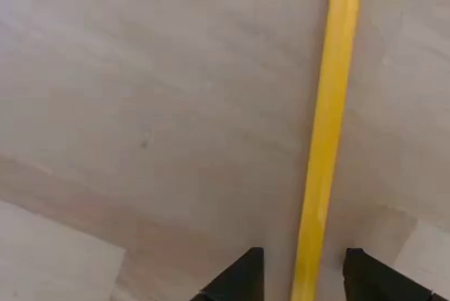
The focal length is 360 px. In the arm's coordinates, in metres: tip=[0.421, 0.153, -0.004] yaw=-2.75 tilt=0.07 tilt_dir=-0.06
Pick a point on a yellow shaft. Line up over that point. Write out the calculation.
Yellow shaft: at (305, 247)
Where the gripper would land: (308, 262)
Gap right in the picture ≈ 0.000 m
Gap up in the picture ≈ 0.007 m
Picture right, in the arm's axes = (cos(yaw), sin(yaw)) = (cos(-2.75), sin(-2.75)) = (-0.924, -0.382)
Picture up, in the arm's axes = (-sin(yaw), cos(yaw)) = (0.382, -0.924)
Move = gap right · picture right + gap up · picture up = 0.000 · (-0.924, -0.382) + 0.007 · (0.382, -0.924) = (0.003, -0.006) m
New position = tip + move = (0.421, 0.153) + (0.003, -0.006) = (0.424, 0.147) m
Distance to move = √(0.003² + (-0.006)²) = 0.007 m
Lined up to begin with (within 0.02 m)? 0.007 < 0.02, so yes
